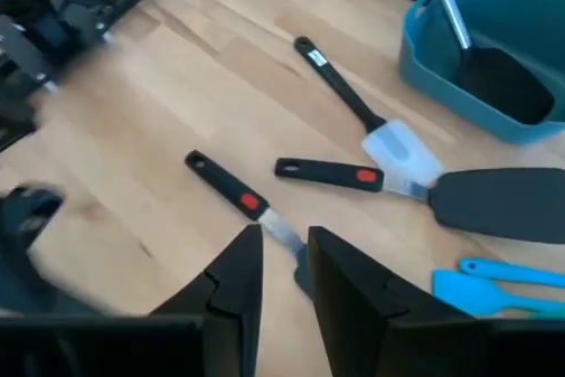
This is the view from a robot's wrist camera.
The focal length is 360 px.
hand-cam up/down offset from the gripper axis to the dark-headed utensil at (453, 21) (centimeters) = 8.1 up
the teal bin at (477, 106) left-right relation to gripper = right
the dark-headed utensil at (453, 21) lateral side vs the fingertips = right
fingers to the black turner at (504, 203) forward along the tool axis (centimeters) = 23.3
the white-headed spatula at (380, 132) side relative to gripper (left/right) = right
